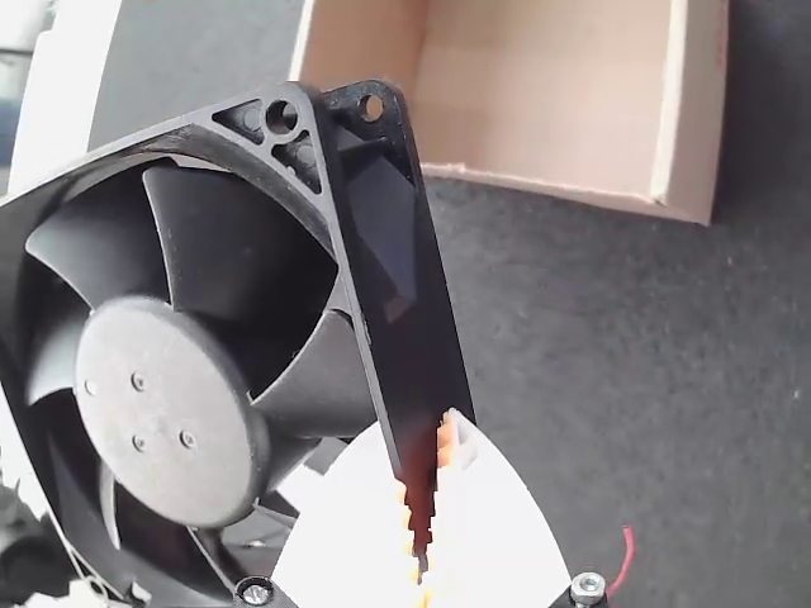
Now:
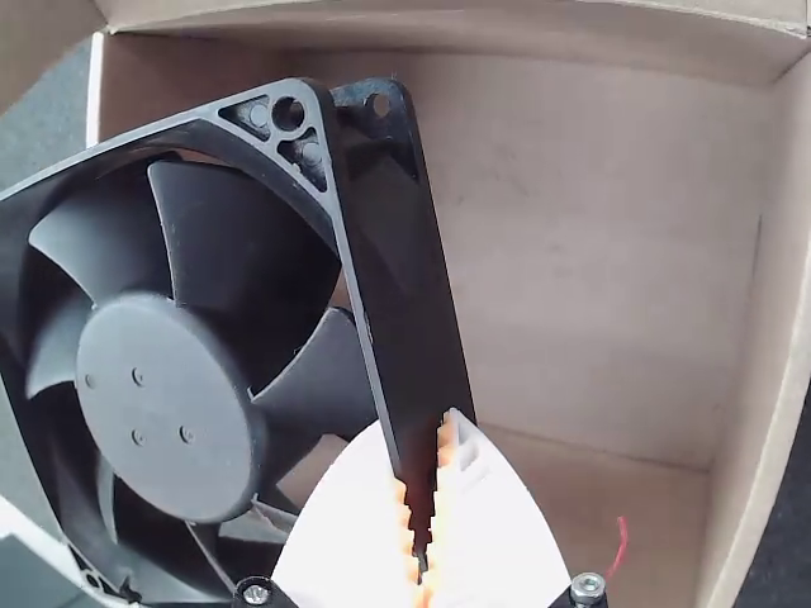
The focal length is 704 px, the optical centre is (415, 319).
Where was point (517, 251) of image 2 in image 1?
[565, 74]
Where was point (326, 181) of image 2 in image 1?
moved
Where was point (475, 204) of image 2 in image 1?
[541, 49]
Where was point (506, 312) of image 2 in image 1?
[557, 112]
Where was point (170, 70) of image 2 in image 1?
out of view
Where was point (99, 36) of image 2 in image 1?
out of view
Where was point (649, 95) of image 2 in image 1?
out of view
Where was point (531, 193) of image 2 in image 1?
[575, 41]
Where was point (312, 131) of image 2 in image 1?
moved
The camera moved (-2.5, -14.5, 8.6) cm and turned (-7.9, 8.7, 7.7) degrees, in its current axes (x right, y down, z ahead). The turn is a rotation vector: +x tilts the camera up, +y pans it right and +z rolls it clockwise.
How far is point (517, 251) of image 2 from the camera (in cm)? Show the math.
In image 1: (565, 74)
Lens distortion: too large to triangulate
Depth by eye ≈ 21.3 cm
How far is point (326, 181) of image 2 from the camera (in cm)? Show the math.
In image 1: it moved, so can't triangulate
Depth by eye ≈ 11.8 cm
